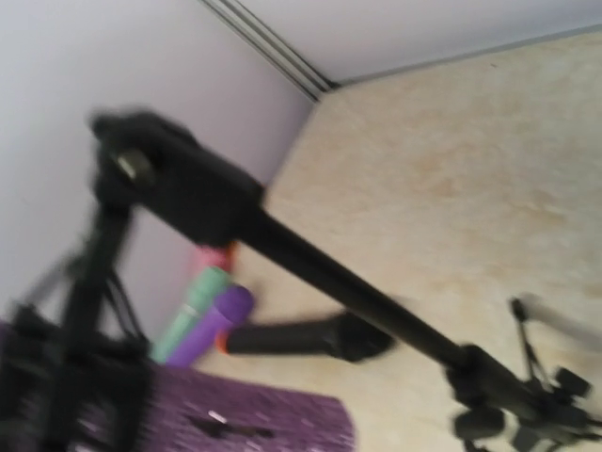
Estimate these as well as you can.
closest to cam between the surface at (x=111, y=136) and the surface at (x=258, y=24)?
the surface at (x=111, y=136)
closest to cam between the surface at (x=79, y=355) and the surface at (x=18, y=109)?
the surface at (x=79, y=355)
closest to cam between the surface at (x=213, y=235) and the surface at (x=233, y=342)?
the surface at (x=213, y=235)
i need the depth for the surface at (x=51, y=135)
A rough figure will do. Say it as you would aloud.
six hundred one millimetres
